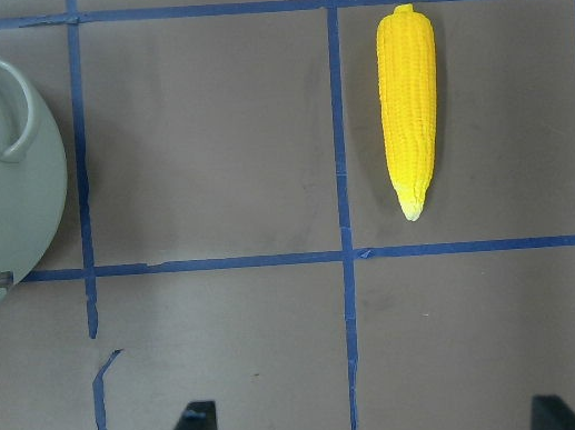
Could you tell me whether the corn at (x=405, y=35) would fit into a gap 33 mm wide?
no
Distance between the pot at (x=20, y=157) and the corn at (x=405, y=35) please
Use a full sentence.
Between the pot at (x=20, y=157) and the corn at (x=405, y=35), the distance is 317 mm.
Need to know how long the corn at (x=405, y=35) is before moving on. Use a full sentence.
At its longest, the corn at (x=405, y=35) measures roughly 186 mm.
